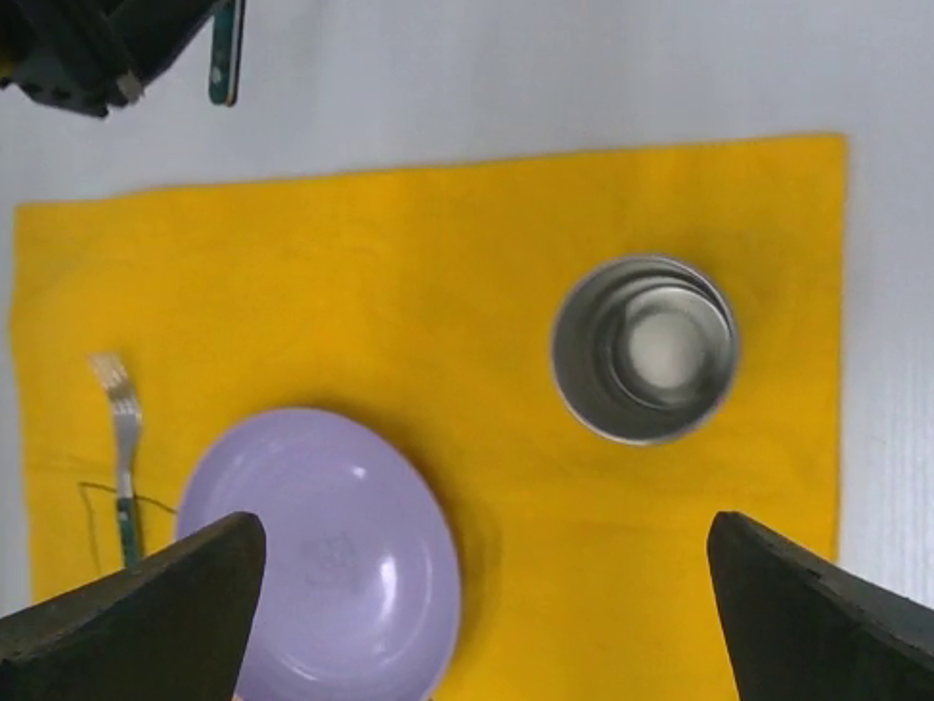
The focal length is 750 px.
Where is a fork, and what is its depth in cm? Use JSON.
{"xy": [110, 370], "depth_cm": 50.8}
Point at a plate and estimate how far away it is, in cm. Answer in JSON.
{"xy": [353, 642], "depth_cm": 45.9}
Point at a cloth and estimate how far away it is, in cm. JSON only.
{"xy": [391, 299], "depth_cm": 43.1}
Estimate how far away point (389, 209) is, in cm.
42.6
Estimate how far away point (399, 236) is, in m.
0.43
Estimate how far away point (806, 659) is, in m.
0.10
